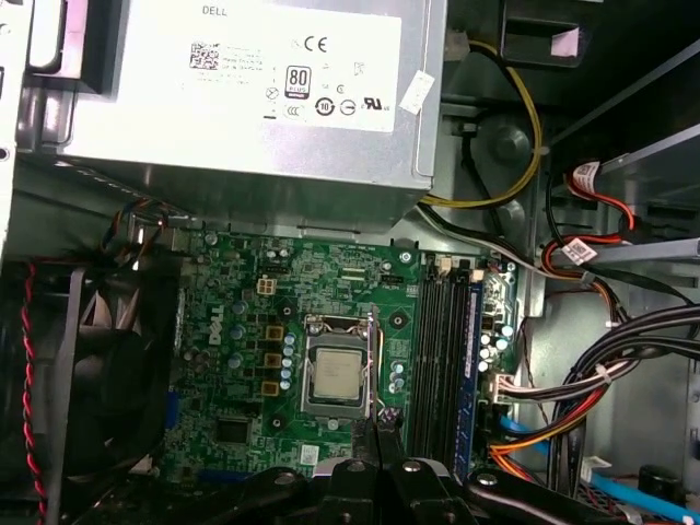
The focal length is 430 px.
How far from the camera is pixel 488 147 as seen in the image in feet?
1.02

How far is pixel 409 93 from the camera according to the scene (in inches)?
6.09

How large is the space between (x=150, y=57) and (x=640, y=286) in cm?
25.7

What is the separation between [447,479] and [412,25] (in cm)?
14.8

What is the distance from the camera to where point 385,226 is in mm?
263

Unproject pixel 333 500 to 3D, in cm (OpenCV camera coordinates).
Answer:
(-0.3, 4.7, 8.7)

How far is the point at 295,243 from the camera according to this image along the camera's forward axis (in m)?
0.29

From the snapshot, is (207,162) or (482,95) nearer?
(207,162)

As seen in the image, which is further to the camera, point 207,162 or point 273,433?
point 273,433

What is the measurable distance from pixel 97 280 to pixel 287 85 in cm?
9.9

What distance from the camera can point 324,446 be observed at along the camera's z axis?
0.29m

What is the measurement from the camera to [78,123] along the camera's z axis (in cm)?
15.1

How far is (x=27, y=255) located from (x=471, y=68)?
24.3 centimetres

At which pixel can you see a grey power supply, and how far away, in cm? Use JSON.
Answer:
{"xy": [252, 97], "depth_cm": 15.3}

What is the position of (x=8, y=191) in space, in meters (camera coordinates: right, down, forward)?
(-0.110, -0.024, 0.137)

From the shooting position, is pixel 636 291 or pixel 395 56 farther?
pixel 636 291

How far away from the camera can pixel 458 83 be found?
0.909ft

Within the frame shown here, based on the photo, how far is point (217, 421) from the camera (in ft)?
0.94
